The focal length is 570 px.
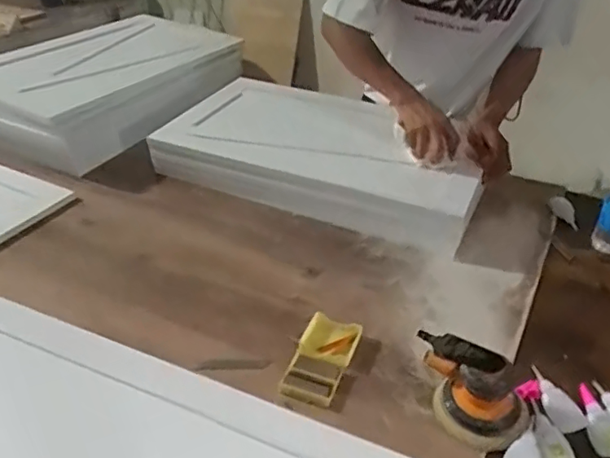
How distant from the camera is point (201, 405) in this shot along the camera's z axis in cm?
69.0

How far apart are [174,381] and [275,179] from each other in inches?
21.14

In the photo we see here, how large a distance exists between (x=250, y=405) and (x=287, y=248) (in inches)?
17.07

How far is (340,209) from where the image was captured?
1147 millimetres

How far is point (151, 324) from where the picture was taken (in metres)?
0.86

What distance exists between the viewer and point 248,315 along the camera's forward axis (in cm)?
90.7

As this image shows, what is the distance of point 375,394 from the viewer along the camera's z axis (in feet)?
2.55

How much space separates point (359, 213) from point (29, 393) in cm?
66.4

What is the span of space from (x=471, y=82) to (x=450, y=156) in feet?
1.11

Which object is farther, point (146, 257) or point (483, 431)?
point (146, 257)

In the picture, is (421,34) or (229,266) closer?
(229,266)

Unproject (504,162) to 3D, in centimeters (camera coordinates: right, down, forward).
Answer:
(43.1, -14.3, 122.9)

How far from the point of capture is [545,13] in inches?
52.01

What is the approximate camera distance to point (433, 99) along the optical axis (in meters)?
1.46

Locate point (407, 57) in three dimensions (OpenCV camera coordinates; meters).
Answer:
(0.254, -0.423, 1.408)

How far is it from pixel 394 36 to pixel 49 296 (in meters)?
0.97

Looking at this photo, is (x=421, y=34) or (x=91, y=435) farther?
(x=421, y=34)

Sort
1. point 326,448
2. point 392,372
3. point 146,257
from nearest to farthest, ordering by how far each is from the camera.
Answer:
point 326,448 → point 392,372 → point 146,257

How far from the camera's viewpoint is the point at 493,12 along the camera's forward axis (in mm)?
1297

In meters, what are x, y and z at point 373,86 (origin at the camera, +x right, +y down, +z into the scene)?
(0.187, -0.388, 1.556)

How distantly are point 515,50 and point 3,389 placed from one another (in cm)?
126.5

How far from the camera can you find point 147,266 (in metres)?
0.98

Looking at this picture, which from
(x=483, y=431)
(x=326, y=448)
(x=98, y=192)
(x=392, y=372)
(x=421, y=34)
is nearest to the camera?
(x=326, y=448)
